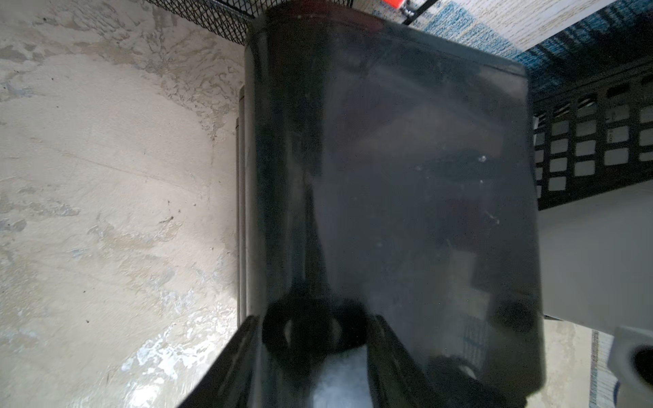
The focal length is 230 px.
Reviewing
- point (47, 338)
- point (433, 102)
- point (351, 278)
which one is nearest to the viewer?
point (351, 278)

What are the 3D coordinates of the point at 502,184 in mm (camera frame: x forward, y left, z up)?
(135, -110, 8)

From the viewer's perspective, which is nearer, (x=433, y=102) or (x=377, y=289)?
(x=377, y=289)

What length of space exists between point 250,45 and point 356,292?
11.3cm

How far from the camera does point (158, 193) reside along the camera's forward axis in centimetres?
22.5

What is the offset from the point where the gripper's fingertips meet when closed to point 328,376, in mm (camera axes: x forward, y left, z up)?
(-10, -4, -11)

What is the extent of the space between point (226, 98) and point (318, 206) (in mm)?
214

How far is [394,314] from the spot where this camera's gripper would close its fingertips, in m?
0.033

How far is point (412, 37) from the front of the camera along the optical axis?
12.1 cm

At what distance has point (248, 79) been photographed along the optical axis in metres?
0.109

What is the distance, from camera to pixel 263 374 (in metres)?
0.085

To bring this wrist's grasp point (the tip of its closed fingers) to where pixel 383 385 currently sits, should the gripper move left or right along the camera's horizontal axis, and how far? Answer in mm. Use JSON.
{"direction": "right", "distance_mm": 21}

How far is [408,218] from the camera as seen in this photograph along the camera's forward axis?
0.109 m

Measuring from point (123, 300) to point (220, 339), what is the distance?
9.7 centimetres

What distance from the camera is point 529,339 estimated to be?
13.3cm

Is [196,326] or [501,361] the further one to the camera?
[196,326]

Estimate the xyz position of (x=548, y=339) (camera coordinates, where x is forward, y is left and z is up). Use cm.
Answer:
(46.1, -46.7, -26.5)

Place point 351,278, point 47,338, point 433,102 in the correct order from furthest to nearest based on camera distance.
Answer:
1. point 47,338
2. point 433,102
3. point 351,278

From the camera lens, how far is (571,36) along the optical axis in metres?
0.262

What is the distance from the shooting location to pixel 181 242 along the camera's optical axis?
231mm

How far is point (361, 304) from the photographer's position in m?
0.092

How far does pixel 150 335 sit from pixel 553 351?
70.9 centimetres

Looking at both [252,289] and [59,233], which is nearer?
[252,289]

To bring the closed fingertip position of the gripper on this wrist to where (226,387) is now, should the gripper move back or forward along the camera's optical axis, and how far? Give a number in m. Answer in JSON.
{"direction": "back", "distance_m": 0.034}

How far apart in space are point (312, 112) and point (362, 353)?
0.308ft

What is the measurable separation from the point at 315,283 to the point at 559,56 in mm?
414

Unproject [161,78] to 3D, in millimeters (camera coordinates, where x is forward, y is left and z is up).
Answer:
(228, 156, 113)
